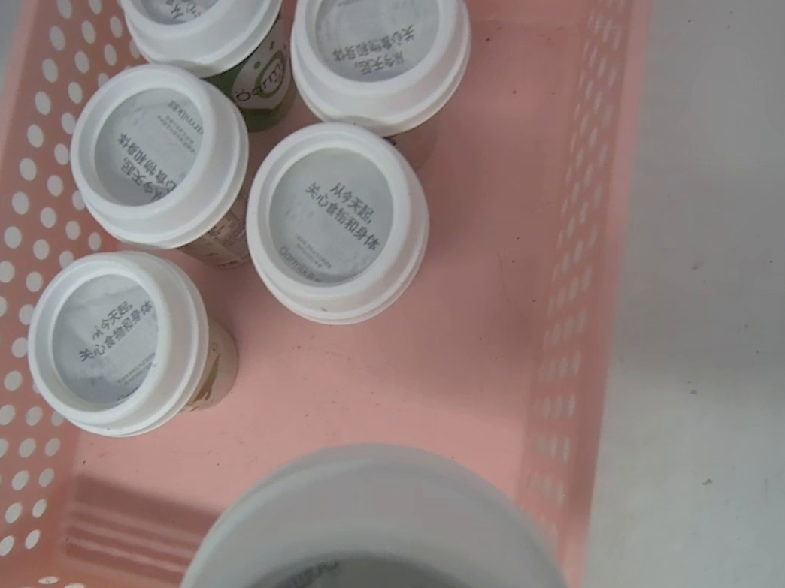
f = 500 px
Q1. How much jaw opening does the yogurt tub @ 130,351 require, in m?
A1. 0.073 meters

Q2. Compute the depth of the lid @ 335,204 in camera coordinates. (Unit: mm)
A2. 195 millimeters

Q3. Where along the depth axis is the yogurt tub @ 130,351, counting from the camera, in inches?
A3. 7.8 inches

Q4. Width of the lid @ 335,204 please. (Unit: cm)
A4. 7.0 centimeters

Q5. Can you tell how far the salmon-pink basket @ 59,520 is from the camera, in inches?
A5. 10.7 inches

